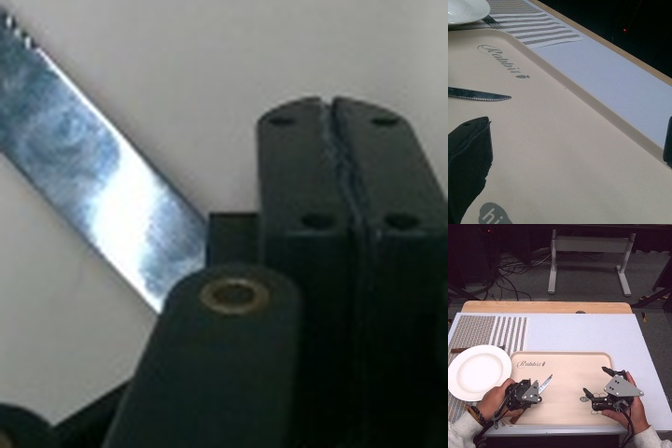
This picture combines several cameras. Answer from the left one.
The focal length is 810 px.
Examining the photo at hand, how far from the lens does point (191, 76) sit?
0.119 metres

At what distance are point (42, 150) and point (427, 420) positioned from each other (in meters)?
0.069

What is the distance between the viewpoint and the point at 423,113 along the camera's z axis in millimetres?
110

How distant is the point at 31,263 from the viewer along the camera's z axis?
120 mm

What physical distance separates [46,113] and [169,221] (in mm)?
26

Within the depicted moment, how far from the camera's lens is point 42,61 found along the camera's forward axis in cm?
12.5

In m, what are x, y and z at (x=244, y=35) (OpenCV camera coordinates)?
(0.003, -0.028, 0.118)

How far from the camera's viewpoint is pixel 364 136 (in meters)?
0.094

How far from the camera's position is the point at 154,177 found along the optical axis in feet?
0.386

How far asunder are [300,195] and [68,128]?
0.156 feet

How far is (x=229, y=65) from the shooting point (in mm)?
118

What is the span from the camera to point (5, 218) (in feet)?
0.401

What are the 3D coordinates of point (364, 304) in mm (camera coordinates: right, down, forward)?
(14, 8, 82)

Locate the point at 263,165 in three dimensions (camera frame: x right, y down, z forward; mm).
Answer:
(5, -7, 93)

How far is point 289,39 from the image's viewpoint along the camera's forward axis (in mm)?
116
